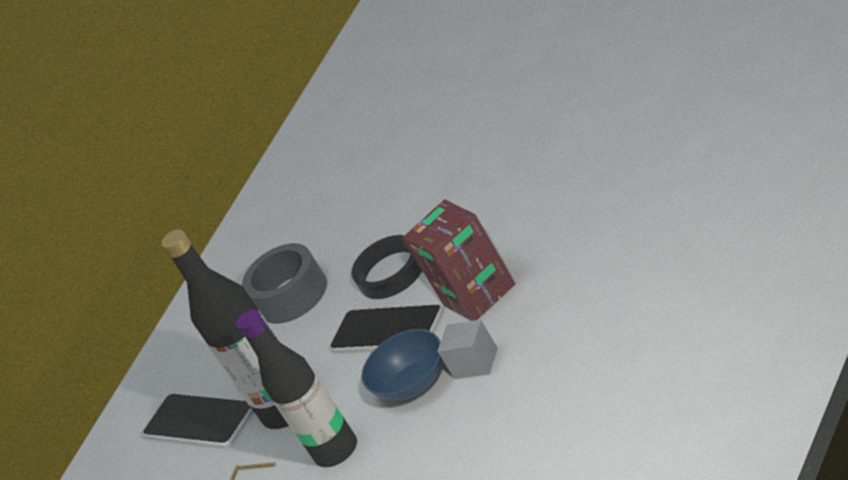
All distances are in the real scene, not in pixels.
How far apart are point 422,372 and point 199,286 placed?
0.976 feet

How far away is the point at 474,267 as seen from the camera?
3122mm

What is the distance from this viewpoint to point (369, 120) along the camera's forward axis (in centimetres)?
358.9

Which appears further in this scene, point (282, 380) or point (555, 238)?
point (555, 238)

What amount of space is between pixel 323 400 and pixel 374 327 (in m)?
0.22

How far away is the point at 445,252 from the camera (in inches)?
121.61

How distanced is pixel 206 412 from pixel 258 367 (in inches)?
6.77

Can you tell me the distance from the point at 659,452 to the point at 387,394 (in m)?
0.39

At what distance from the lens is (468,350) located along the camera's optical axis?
3.04 m

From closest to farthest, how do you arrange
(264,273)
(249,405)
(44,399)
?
(249,405) < (264,273) < (44,399)

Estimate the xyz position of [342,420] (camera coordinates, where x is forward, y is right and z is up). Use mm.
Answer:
(3055, -98, -218)

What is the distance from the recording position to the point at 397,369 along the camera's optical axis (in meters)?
3.14

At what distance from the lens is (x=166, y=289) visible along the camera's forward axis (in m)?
4.75

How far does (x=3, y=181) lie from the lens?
5.31 metres

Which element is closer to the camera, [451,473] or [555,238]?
[451,473]

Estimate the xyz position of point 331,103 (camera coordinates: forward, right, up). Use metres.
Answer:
(3.666, -0.134, 0.197)

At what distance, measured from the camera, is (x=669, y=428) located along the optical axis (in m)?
2.86
